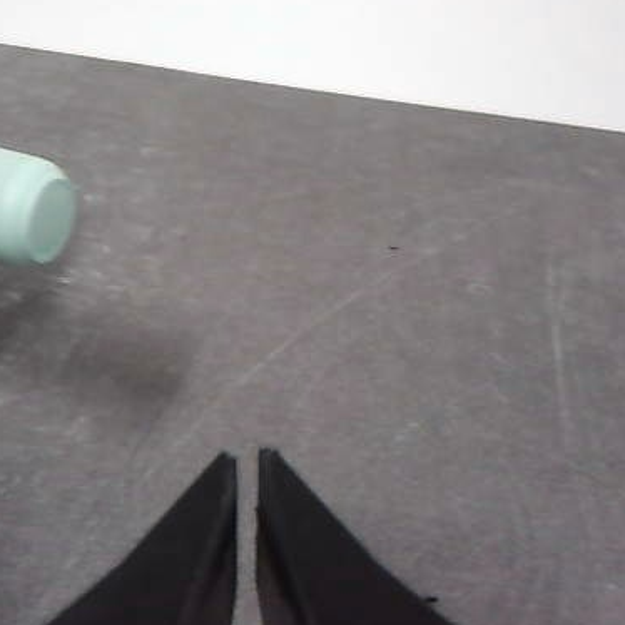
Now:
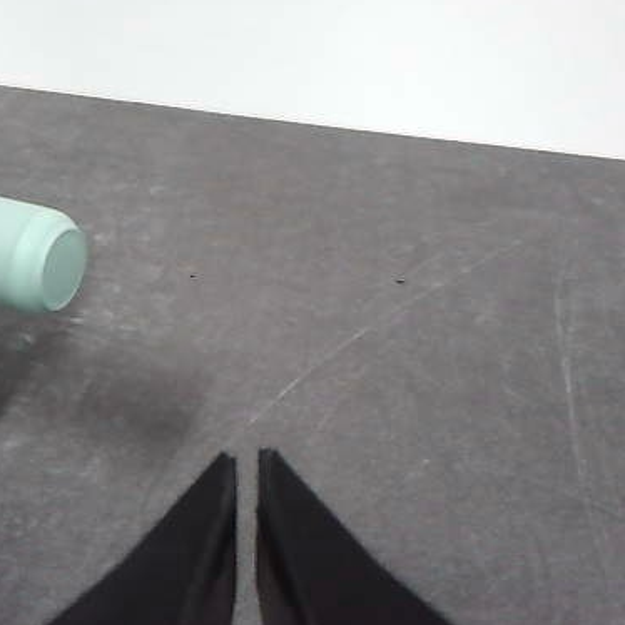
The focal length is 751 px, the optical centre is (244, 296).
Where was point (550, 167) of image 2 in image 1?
[546, 137]
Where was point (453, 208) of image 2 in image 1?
[448, 175]
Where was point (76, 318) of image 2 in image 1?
[63, 277]
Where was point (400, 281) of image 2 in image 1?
[392, 247]
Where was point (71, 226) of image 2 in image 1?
[59, 176]
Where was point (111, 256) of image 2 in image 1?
[100, 216]
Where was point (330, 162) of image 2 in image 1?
[324, 128]
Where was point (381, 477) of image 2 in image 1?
[369, 439]
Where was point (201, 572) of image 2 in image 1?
on the gripper
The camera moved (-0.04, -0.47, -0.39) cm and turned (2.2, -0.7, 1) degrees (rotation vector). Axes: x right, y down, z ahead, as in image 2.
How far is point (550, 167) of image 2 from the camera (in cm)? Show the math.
In image 1: (546, 137)
Lens distortion: small
Without the rotation = (546, 137) rotated by (-2.2, 0.7, -1) degrees = (552, 161)
Disparity in y = 161 − 167 = -6 px, too small to triangulate
Depth ≈ 66.7 cm
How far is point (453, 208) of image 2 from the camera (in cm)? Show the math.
In image 1: (448, 175)
Lens distortion: small
Without the rotation = (448, 175) rotated by (-2.2, 0.7, -1) degrees = (455, 200)
Disparity in y = 200 − 208 = -8 px, too small to triangulate
Depth ≈ 57.0 cm
